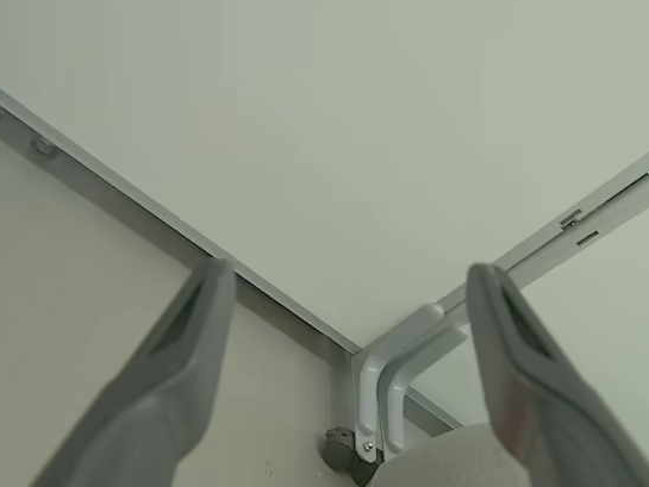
Q1. Does the gap between the lens and the spot at pixel (615, 239) exceed 160cm? (yes/no)
A1. no

Q2. Does the gap between the lens and the spot at pixel (357, 167) exceed 200cm? (yes/no)
A2. no

Q3. Does the gap between the lens and the spot at pixel (576, 181) exceed 100cm? (yes/no)
A3. no

Q4. Does the gap between the lens and the spot at pixel (331, 186) exceed 30cm? (yes/no)
A4. yes

